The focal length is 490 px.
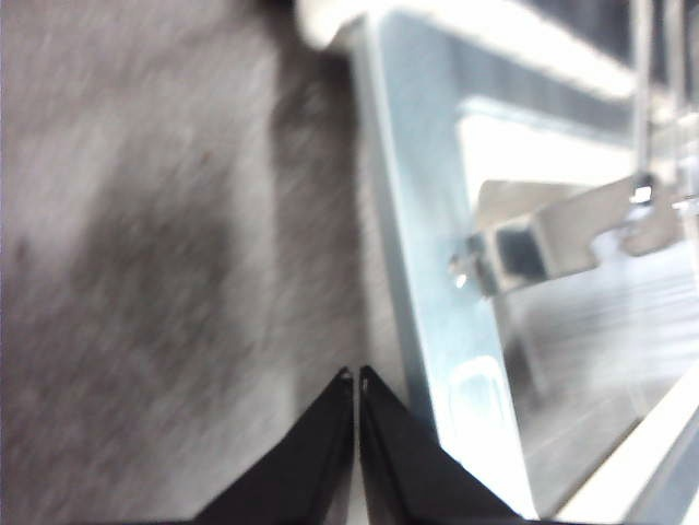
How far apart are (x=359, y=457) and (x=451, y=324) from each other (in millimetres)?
59

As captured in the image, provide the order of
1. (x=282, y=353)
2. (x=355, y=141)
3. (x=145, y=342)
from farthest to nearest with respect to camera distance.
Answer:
1. (x=355, y=141)
2. (x=282, y=353)
3. (x=145, y=342)

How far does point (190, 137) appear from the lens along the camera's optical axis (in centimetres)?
12.2

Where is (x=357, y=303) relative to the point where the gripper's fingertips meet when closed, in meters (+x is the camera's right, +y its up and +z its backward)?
(0.000, 0.014, -0.030)

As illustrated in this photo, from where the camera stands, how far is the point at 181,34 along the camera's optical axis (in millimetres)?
120

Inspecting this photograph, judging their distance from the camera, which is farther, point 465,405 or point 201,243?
point 465,405

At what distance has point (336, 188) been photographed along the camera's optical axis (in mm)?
157

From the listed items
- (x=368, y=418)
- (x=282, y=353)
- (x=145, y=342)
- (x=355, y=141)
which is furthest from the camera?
(x=355, y=141)

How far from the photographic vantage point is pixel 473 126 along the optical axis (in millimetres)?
198

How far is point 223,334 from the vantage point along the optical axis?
128 mm

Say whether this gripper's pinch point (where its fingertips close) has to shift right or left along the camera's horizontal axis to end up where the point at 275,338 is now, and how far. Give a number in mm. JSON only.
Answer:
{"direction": "left", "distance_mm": 23}

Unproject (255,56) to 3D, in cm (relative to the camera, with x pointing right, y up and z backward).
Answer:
(-2.8, 5.6, -13.5)

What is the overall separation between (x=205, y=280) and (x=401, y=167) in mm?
64

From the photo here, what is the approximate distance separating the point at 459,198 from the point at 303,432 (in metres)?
0.10

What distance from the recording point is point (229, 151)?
5.10 inches

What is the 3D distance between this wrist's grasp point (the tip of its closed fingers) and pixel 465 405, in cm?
4.2

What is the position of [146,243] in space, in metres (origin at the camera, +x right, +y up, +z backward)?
(-0.048, 0.005, -0.114)

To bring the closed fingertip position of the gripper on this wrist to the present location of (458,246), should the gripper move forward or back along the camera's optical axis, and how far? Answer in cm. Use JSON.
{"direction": "forward", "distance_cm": 2.9}

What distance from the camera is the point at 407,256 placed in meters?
0.14

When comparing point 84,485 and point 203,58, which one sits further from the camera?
point 203,58

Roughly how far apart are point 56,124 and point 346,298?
0.09 meters

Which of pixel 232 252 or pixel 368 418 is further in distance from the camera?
pixel 232 252

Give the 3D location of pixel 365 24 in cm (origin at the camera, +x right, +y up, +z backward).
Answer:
(0.2, 6.8, -14.2)

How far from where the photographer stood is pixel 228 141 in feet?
0.42

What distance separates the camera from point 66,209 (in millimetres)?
102

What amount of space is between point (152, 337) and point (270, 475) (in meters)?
0.05

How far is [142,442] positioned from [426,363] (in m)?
0.08
